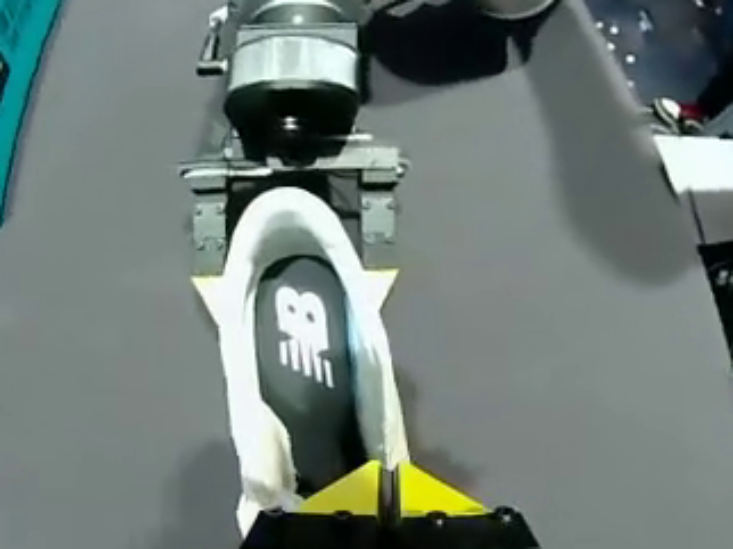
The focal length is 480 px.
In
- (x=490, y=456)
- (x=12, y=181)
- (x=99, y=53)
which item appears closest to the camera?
(x=490, y=456)

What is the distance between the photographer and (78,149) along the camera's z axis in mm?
345

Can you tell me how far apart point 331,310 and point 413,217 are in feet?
0.373

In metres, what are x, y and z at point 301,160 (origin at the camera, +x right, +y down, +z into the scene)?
(-0.037, -0.064, 0.267)

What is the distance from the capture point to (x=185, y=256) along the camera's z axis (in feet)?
1.076

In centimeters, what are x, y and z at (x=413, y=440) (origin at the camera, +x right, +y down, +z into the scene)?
(3.0, 11.0, 30.4)

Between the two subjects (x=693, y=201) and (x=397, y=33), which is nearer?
(x=397, y=33)

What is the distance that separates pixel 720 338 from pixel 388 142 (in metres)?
0.350

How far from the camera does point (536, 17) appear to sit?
45.5 cm

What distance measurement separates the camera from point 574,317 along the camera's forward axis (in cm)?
34.6

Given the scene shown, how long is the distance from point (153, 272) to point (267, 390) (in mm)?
128

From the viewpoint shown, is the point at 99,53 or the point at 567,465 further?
the point at 99,53

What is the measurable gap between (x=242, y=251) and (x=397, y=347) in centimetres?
13.7

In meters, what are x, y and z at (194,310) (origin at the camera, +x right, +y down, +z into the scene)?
(-0.118, 0.024, 0.317)

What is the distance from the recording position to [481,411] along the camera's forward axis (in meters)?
0.316

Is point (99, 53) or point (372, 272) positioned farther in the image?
point (99, 53)

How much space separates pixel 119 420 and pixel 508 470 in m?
0.269

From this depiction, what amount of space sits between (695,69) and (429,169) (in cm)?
196.6

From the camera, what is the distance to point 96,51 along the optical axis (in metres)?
0.378

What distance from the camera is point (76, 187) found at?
0.334 metres

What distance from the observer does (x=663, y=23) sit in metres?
1.645

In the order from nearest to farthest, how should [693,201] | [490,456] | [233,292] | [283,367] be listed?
[233,292]
[283,367]
[490,456]
[693,201]

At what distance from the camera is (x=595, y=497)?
0.300 m
